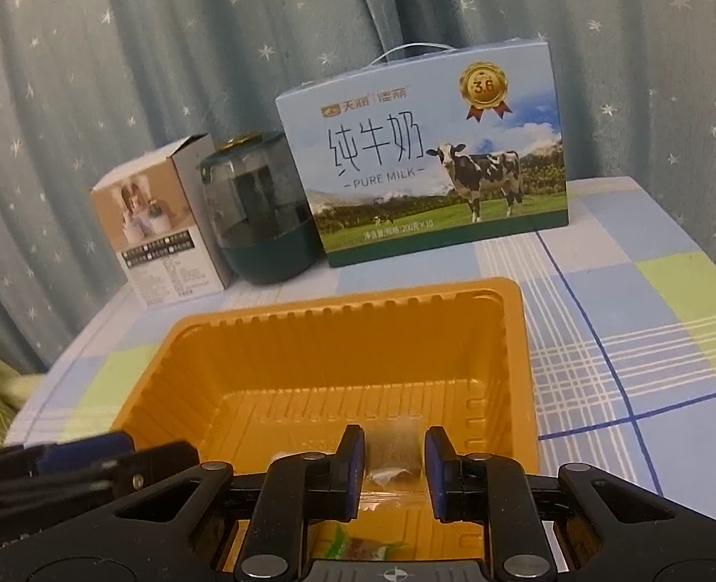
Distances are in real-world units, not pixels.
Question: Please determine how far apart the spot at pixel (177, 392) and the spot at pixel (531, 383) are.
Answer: 259 millimeters

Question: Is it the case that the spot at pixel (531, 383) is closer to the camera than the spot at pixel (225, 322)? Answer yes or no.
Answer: yes

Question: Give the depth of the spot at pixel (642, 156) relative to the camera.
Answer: 574 millimeters

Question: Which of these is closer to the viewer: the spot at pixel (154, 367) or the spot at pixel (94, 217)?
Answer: the spot at pixel (154, 367)

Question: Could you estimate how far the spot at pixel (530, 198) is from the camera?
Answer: 441 millimeters

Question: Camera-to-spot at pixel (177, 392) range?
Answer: 324 millimeters

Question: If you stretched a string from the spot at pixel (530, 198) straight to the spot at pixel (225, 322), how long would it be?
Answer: 326 millimeters

